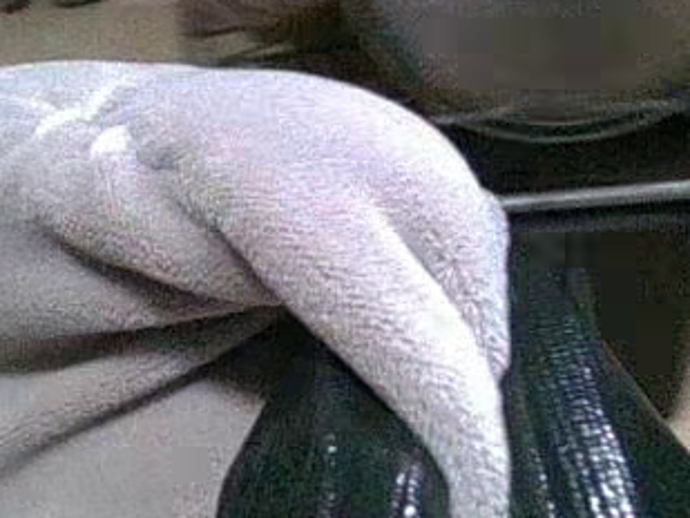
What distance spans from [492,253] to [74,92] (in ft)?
0.192

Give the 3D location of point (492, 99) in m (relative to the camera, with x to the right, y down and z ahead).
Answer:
(0.157, -0.170, 0.960)

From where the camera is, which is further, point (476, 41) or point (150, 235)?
point (476, 41)

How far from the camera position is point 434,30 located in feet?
3.017

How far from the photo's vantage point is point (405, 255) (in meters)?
0.072

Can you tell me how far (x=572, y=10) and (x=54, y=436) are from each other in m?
0.862

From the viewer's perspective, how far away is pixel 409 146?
3.09 inches

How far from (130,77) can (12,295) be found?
0.091 feet

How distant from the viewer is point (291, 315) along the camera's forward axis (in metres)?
0.094

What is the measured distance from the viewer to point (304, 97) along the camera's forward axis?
0.084 meters

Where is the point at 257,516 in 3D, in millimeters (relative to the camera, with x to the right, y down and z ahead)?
(-6, 18, 64)

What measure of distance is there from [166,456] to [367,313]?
0.126 ft

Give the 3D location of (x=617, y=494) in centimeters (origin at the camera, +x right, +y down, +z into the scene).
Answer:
(1.8, 1.6, 6.2)

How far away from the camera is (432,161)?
0.255 feet

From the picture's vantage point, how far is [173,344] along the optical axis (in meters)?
0.096

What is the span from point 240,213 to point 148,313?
0.024 m

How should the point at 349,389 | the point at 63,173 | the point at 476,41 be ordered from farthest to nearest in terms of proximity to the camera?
the point at 476,41
the point at 63,173
the point at 349,389

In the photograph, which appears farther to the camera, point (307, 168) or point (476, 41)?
point (476, 41)

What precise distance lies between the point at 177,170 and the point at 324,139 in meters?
0.015

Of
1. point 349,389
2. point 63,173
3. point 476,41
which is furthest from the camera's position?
point 476,41

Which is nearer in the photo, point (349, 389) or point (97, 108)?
point (349, 389)

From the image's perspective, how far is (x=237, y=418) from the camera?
9.5cm

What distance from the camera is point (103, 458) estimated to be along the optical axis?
10.0 cm
